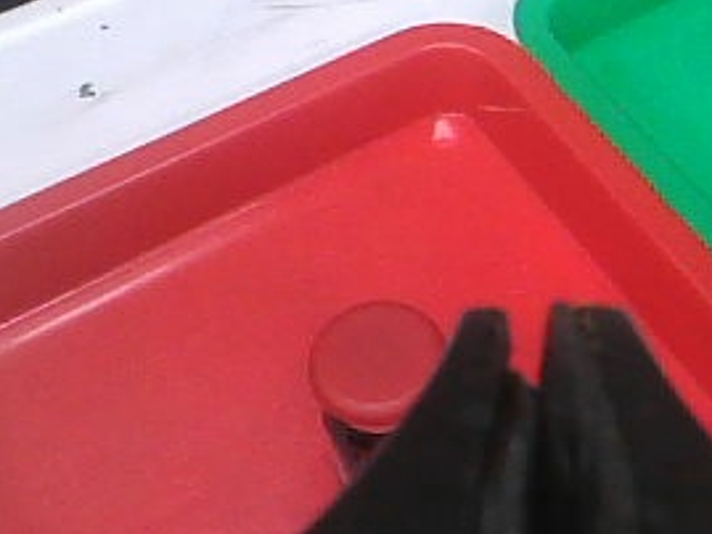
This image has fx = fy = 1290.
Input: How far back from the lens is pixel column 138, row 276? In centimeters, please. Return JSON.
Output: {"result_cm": 47.3}
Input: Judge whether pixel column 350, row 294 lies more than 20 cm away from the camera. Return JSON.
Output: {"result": true}
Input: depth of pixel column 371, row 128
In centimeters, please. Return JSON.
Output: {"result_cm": 49.5}
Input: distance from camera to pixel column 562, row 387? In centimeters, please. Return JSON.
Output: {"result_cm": 10.9}
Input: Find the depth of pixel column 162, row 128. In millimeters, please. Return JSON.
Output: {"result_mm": 516}
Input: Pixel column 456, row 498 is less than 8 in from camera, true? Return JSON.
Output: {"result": true}
